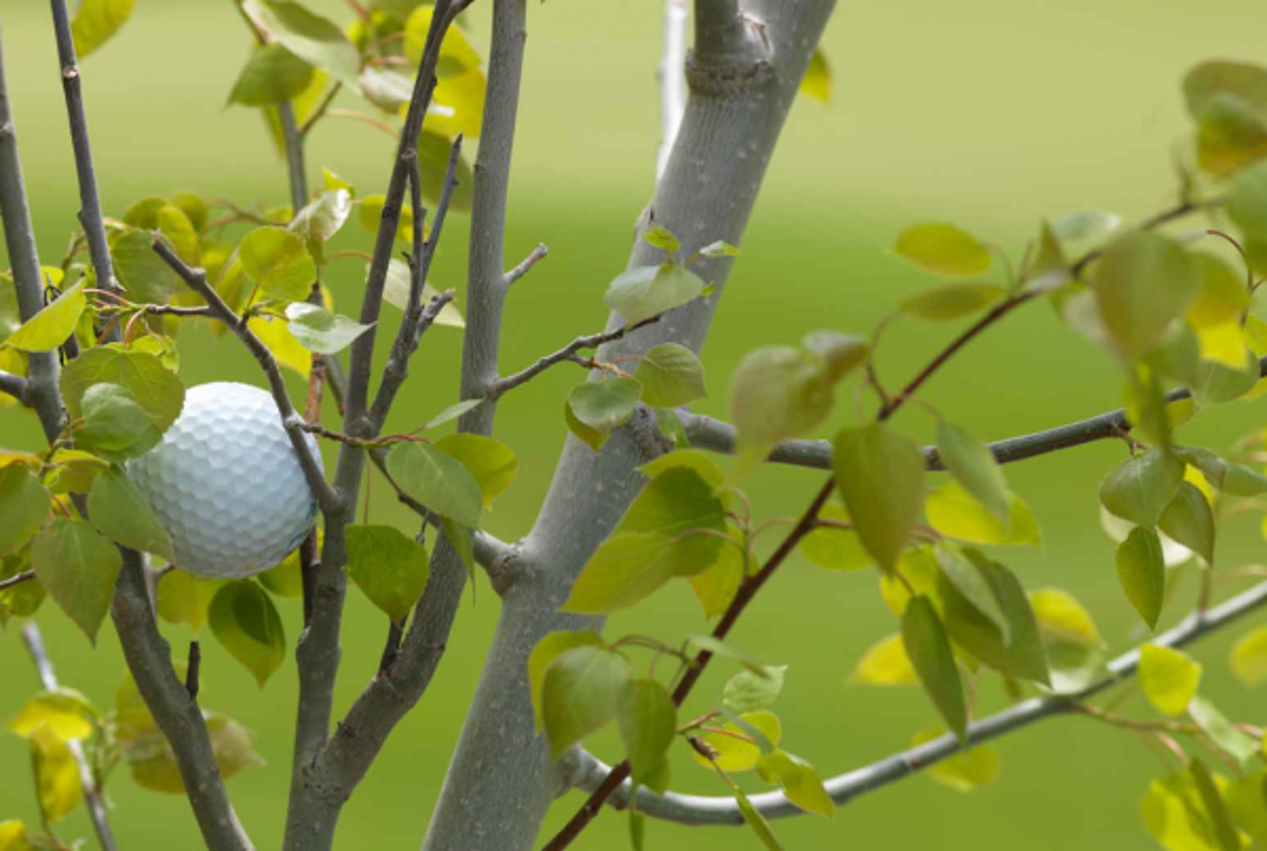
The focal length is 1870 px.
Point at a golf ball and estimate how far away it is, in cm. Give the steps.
Location: (227, 482)
Opposite edges: (207, 385), (246, 575)
Apparent size = sqrt((246 - 207)^2 + (575 - 385)^2) = 194 px
True size: about 4.5 cm
Distance from the camera = focal length * true size / apparent size = 1870 * 4.5 / 194 = 43.4 cm
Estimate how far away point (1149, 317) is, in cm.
28.2
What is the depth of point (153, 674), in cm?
43.7
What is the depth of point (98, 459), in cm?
37.7
